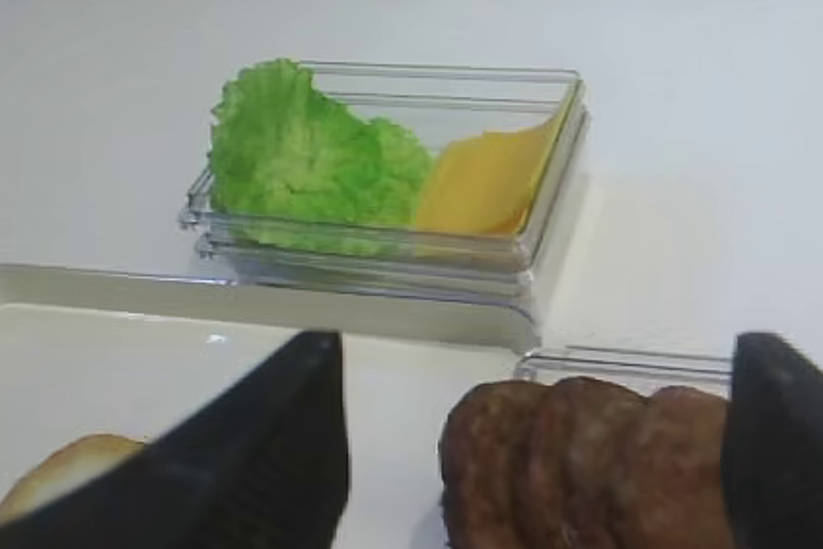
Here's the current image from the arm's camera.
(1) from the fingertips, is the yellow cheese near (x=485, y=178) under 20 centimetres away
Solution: no
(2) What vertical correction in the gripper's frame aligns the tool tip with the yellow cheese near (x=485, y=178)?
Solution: down 11.2 centimetres
